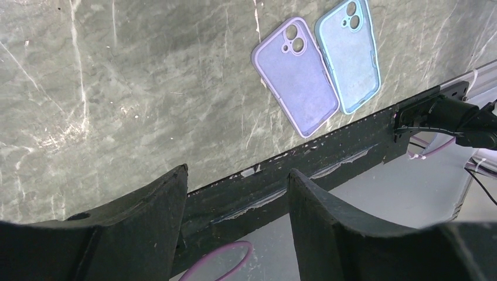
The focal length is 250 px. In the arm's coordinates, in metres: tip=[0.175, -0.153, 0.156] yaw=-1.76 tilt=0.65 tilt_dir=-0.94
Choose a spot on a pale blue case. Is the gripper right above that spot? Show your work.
Pale blue case: pixel (347, 45)
Going straight down, the gripper lands at: (178, 106)
Error right in the picture ≈ 0.227 m
Error up in the picture ≈ 0.058 m
Picture right, in the arm's axes = (cos(yaw), sin(yaw)) = (cos(-1.76), sin(-1.76)) = (-0.188, -0.982)
Picture up, in the arm's axes = (-sin(yaw), cos(yaw)) = (0.982, -0.188)
Move = error right × picture right + error up × picture up = 0.227 × (-0.188, -0.982) + 0.058 × (0.982, -0.188) = (0.014, -0.234) m
New position = tip + move = (0.175, -0.153) + (0.014, -0.234) = (0.189, -0.387) m
Distance to move = √(0.014² + (-0.234)²) = 0.234 m
Lined up (within 0.02 m)? 0.234 ≥ 0.02, so no
